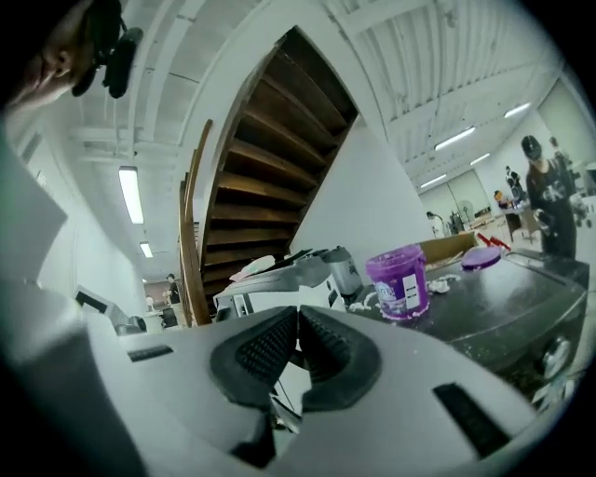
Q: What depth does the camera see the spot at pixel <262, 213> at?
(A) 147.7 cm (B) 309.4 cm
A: A
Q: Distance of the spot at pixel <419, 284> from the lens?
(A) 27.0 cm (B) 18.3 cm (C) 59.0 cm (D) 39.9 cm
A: A
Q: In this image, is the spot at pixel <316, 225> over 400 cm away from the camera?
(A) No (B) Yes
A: A
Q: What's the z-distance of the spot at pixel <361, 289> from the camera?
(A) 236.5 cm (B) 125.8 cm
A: B
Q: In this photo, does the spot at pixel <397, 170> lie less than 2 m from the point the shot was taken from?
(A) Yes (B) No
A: A
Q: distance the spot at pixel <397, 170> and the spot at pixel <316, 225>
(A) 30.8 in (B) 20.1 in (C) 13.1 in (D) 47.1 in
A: D
